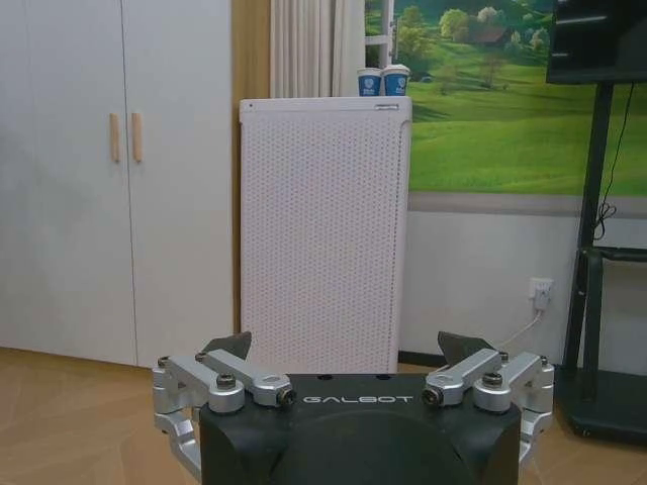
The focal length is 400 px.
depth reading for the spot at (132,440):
1.21 m
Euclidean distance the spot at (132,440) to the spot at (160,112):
1.07 m
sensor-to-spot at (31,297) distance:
1.60 m
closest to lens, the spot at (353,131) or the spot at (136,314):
the spot at (353,131)
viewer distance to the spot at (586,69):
1.29 m
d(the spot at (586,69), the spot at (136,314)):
1.79 m
